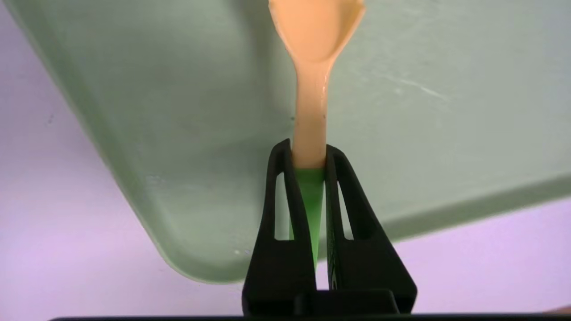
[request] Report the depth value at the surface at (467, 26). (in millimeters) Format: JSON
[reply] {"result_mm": 131}
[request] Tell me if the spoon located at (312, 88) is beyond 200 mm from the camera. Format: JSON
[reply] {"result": false}
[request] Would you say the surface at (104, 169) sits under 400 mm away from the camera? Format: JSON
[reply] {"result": true}
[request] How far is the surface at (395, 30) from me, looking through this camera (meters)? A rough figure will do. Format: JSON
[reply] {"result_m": 0.13}
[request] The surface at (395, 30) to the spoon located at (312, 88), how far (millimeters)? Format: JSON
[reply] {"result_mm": 48}
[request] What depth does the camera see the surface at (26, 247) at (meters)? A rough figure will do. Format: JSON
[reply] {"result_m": 0.16}
